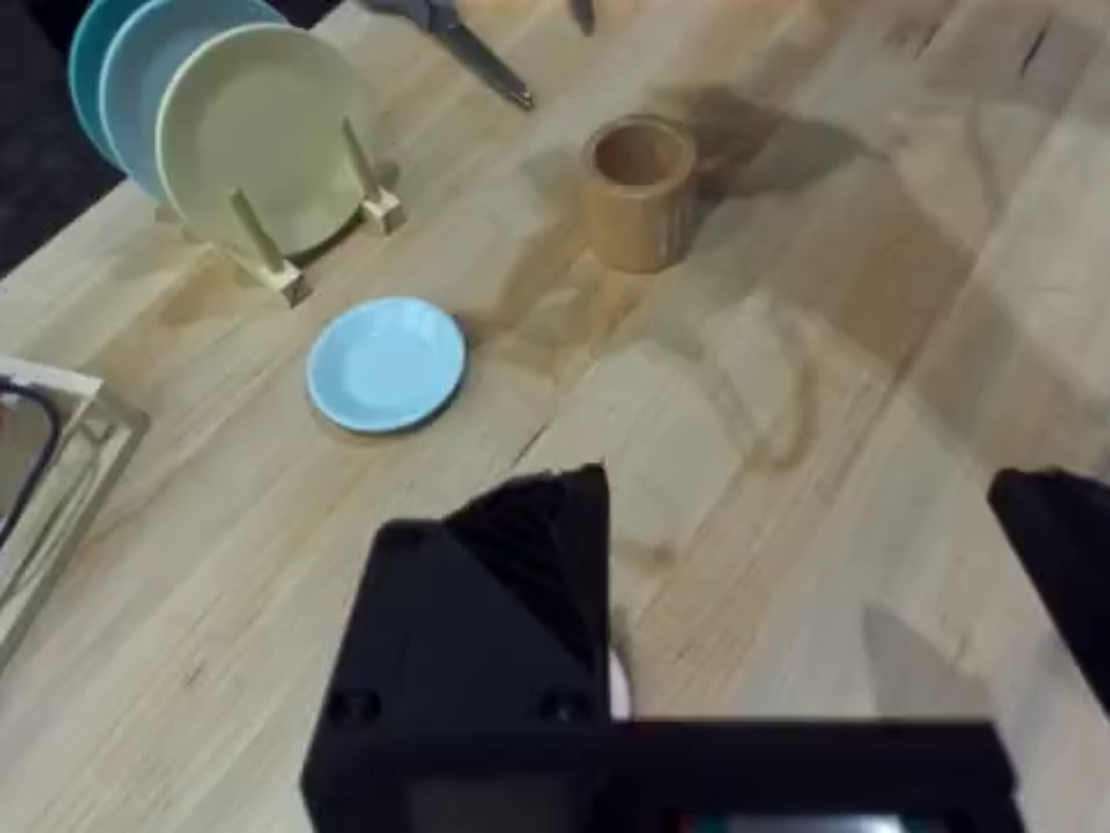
the blue plate at (389, 355) width (real): 7.8 cm
the blue plate at (389, 355) distance to camera: 43.3 cm
